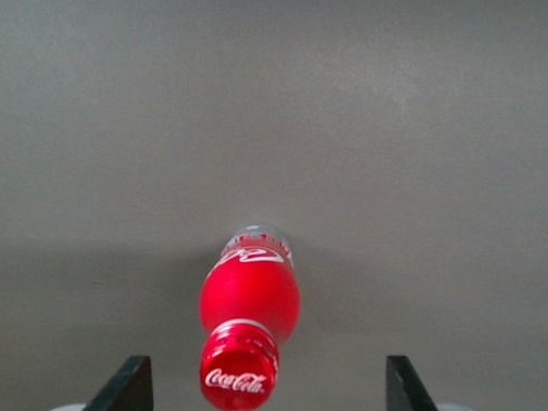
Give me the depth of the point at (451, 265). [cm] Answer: The point at (451, 265) appears at a camera distance of 32.5 cm.
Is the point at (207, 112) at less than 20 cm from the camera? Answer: No.
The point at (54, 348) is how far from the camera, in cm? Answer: From where the picture was taken, the point at (54, 348) is about 32.8 cm away.
